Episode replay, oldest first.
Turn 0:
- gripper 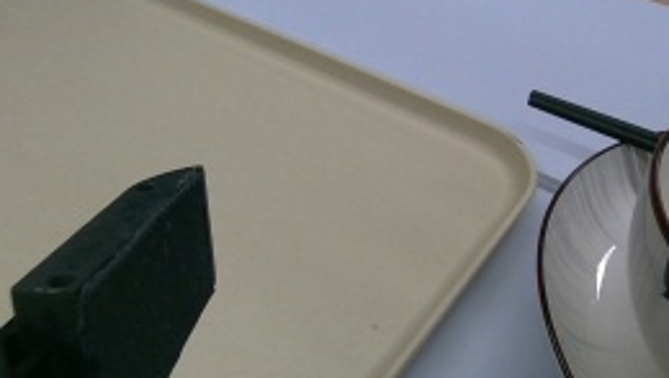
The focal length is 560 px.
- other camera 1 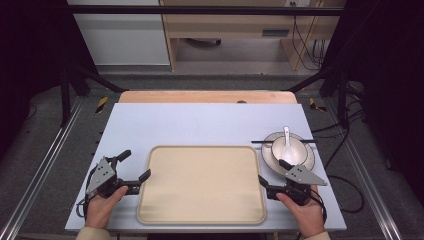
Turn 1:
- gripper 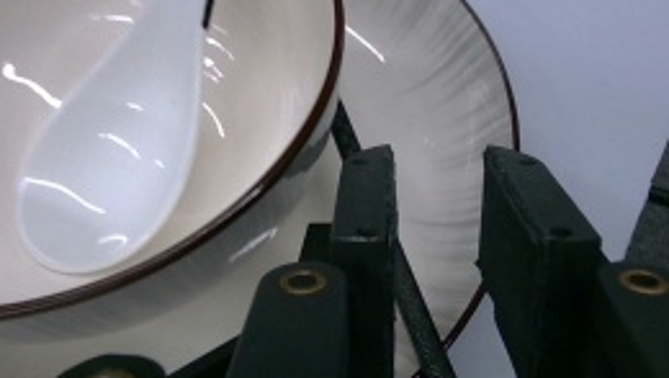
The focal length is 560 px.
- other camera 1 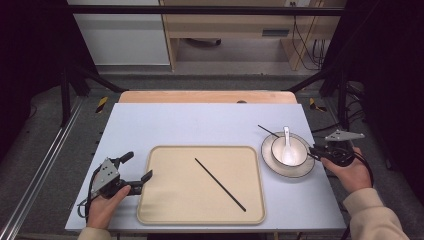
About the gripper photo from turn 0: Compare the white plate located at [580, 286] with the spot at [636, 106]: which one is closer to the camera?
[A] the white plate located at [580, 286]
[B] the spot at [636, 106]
[A]

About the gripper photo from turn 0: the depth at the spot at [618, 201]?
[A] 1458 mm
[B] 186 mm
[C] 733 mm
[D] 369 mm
[B]

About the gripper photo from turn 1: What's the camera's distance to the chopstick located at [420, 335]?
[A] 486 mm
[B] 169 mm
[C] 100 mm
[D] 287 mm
[C]

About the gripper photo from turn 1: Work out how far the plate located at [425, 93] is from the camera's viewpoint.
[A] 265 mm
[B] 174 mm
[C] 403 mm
[B]

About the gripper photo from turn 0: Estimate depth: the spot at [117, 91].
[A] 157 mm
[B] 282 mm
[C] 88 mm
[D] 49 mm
[B]

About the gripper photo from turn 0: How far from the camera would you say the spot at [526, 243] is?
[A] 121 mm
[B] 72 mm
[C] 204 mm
[C]

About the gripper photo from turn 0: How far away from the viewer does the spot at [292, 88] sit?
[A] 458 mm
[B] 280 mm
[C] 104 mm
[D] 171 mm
[B]

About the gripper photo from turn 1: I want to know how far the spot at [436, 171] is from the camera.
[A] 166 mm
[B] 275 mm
[A]

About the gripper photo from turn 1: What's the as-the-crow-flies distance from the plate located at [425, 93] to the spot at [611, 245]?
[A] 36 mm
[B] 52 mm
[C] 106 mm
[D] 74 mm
[D]

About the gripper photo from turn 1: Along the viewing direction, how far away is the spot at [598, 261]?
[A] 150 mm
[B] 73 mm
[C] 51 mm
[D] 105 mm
[B]

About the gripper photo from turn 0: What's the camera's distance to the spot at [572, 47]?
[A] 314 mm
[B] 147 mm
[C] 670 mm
[A]

